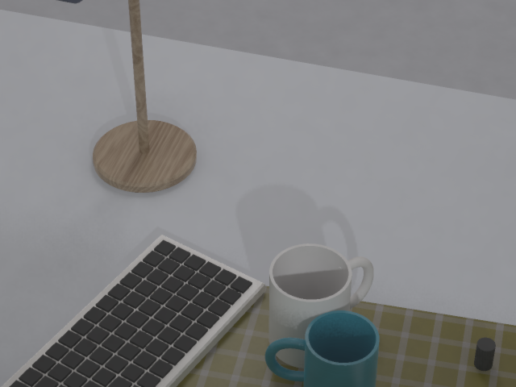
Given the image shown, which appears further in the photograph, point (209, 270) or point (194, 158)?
point (194, 158)

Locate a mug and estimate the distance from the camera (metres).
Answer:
(310, 282), 1.361 metres

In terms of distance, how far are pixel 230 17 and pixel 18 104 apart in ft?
5.889

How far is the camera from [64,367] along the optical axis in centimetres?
131.3

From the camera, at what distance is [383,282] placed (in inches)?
55.93

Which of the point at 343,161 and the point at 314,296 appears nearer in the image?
the point at 314,296

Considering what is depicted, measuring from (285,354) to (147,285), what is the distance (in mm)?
163

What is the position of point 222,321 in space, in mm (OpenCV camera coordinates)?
(-35, 124, 1361)

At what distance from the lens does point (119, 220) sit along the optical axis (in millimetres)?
1490

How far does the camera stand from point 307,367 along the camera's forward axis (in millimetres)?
1269

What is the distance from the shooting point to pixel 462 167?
5.101 ft

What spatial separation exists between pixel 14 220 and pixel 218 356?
294 mm

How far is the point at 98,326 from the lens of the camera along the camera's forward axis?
135.6 cm

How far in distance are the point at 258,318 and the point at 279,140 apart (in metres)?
0.278

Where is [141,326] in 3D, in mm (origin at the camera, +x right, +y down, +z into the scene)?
(-113, 129, 1355)

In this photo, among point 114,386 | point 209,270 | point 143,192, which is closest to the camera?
point 114,386

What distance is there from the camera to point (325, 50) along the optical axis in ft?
10.796

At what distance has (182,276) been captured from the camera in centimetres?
140.3
